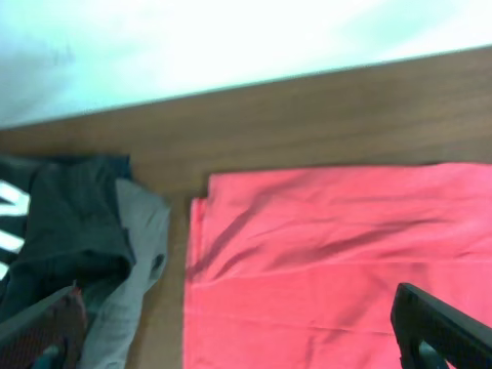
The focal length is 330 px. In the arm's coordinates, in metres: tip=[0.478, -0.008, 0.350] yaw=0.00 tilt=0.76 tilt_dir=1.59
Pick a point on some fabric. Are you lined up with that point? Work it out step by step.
Fabric: pixel (312, 237)
Where the gripper would land if lowered straight down: (244, 291)
Gap right in the image ~ 0.092 m
Gap up in the image ~ 0.071 m
Image right, in the arm's axes = (cos(yaw), sin(yaw)) = (cos(0.00), sin(0.00)) = (1.000, 0.000)
Image up, in the arm's axes = (-sin(yaw), cos(yaw)) = (0.000, 1.000)
Move = gap right * image right + gap up * image up = 0.092 * (1.000, 0.000) + 0.071 * (0.000, 1.000) = (0.092, 0.071) m
Goal = tip + move = (0.478, -0.008) + (0.092, 0.071) = (0.570, 0.063) m
Length of the move = sqrt(0.092**2 + 0.071**2) = 0.116 m
Lined up (within 0.02 m)? 0.116 >= 0.02, so no
